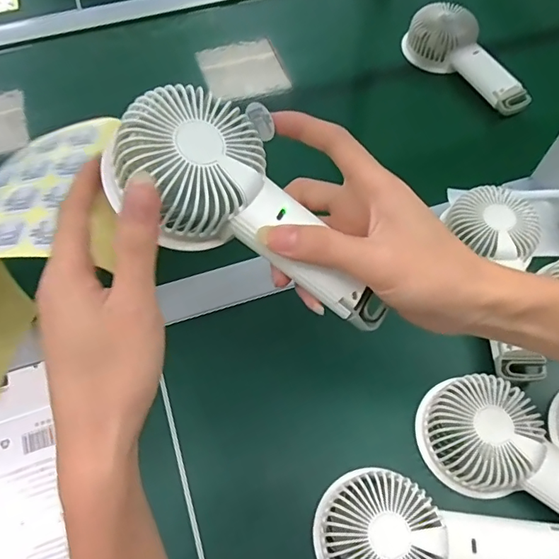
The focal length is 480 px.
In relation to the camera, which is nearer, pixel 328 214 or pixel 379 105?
pixel 328 214

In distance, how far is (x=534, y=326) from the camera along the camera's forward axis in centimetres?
27.3

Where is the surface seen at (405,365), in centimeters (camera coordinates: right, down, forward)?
(11.2, 7.7, 43.2)

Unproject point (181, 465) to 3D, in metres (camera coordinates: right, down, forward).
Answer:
(-0.076, 0.145, 0.376)

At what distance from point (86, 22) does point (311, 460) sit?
0.61 meters

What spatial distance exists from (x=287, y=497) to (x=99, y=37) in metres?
0.70

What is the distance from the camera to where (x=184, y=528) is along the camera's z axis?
0.35 m

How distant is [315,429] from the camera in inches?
16.46

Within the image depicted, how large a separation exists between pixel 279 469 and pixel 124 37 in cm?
68.0

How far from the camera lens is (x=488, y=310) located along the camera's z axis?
26.4 centimetres

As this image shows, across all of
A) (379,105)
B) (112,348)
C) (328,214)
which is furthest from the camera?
(379,105)

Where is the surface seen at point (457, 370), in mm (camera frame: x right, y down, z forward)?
(155, 79, 422)

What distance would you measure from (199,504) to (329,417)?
0.13 m

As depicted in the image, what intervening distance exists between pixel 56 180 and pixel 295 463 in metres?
0.28

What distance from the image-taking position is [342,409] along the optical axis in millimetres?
425

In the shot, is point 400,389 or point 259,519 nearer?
point 259,519

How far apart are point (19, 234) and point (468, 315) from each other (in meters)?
0.25

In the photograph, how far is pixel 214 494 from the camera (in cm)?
37.0

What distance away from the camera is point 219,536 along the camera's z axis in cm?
35.7

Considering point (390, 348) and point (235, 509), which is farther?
point (390, 348)

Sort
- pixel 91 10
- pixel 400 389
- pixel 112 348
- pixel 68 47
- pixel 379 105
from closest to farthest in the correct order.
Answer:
pixel 112 348 < pixel 400 389 < pixel 91 10 < pixel 68 47 < pixel 379 105

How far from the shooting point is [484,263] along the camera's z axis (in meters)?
0.27

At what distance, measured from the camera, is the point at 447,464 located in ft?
1.20
